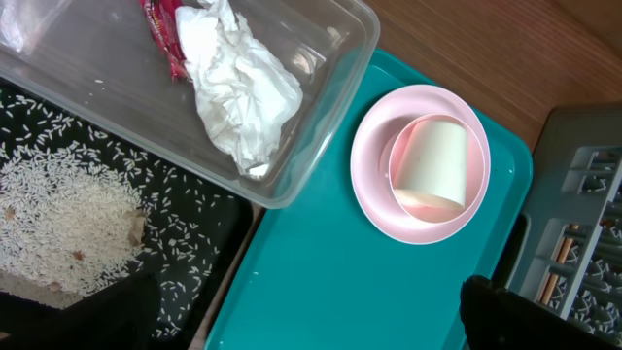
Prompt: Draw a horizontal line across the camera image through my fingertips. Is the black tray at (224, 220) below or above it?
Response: above

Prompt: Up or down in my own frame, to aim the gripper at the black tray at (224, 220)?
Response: down

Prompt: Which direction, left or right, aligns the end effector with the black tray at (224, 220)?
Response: left

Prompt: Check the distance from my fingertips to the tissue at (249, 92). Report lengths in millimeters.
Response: about 242 mm

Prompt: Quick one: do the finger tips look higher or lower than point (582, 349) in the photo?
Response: higher

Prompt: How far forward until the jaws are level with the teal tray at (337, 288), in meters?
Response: about 0.204 m

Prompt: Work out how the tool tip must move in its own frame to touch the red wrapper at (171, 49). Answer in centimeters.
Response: left: 12.5 cm / up: 5.1 cm / forward: 22.9 cm

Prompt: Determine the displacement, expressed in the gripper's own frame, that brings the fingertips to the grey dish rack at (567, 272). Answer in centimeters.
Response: right: 28.3 cm / down: 17.7 cm / forward: 19.4 cm

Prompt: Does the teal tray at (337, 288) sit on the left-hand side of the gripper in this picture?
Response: nope

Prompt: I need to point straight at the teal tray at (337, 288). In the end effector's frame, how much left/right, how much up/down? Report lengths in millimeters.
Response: right: 30 mm / down: 209 mm

